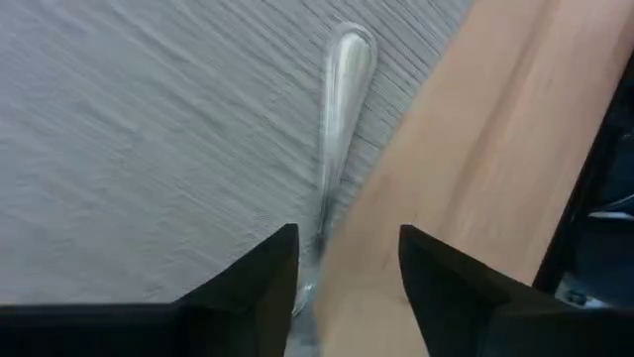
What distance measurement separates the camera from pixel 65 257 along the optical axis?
0.110 meters

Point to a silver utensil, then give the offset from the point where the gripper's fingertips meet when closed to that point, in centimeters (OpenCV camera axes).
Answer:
[337, 129], offset (-0.3, -4.1, 2.5)

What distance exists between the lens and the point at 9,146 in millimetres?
102

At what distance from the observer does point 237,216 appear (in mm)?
126

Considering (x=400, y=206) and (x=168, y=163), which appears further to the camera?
(x=400, y=206)

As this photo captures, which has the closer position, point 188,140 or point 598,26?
point 188,140

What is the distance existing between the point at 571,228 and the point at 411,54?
0.140 metres

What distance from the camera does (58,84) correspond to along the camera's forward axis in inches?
4.11

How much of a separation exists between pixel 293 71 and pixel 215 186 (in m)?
0.054

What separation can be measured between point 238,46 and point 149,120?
42 mm

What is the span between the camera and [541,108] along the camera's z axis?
16.7cm

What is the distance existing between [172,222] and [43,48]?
2.74 inches

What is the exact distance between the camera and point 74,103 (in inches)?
4.18

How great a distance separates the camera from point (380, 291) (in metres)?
0.150

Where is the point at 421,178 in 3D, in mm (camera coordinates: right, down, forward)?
(47, -2, 149)

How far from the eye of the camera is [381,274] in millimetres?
149

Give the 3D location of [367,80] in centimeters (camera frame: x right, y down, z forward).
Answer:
(2.0, -4.3, 13.6)

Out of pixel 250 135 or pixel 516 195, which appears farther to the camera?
pixel 516 195

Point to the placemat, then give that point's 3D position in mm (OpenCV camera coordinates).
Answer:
(149,149), at (-61, -12, 114)
